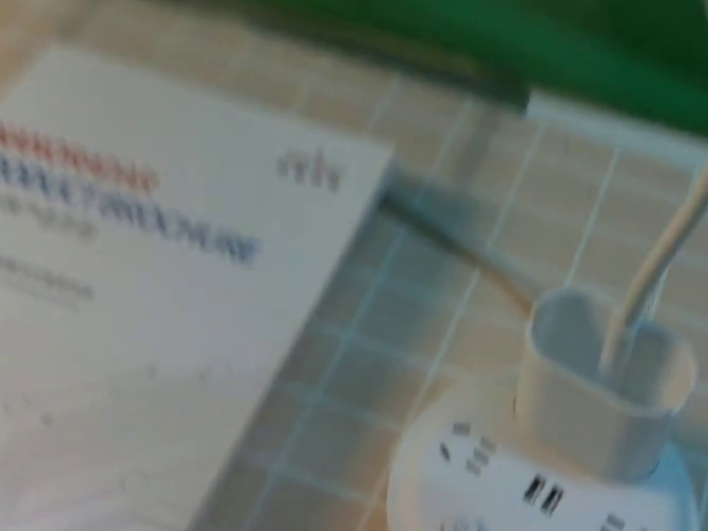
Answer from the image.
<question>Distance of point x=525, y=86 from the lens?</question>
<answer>58.9cm</answer>
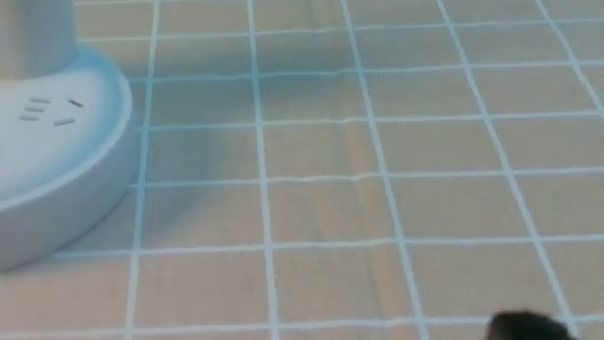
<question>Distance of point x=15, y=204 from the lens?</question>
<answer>35.4cm</answer>
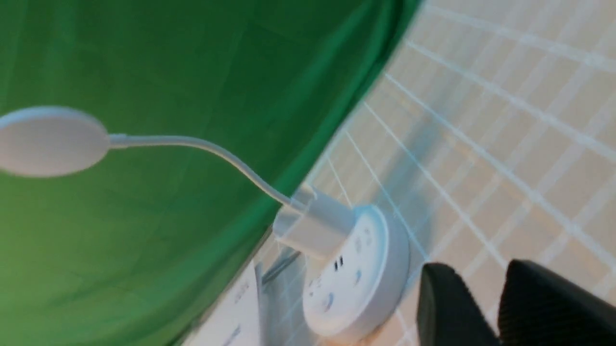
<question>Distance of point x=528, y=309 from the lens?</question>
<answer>10.9cm</answer>
